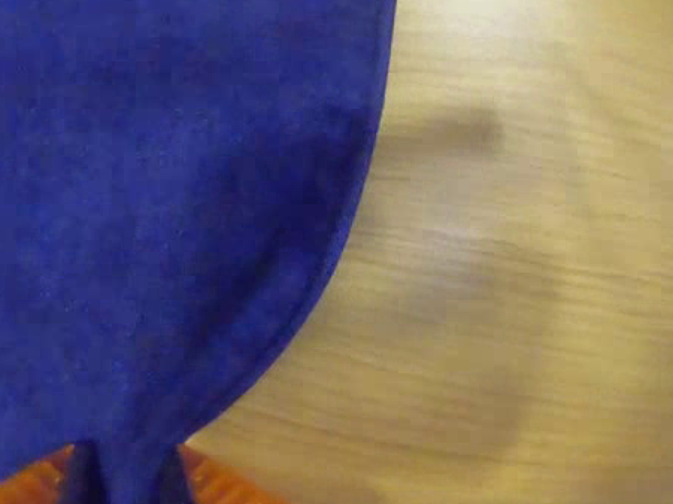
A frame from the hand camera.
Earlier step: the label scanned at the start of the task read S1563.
<question>How far away from the viewer does the spot located at (136, 105) sit?</question>
<answer>Estimated at 0.122 m.</answer>
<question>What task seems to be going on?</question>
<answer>The gripper seems to be handling a piece of cloth, perhaps to move or fold it.</answer>
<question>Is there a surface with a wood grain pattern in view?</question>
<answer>Yes, there is.</answer>
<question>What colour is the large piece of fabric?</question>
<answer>Dark blue</answer>
<question>Work out how far the spot at (149, 2) is from the camera's viewpoint.</question>
<answer>Looks like 0.118 m.</answer>
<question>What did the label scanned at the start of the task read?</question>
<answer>S1563</answer>
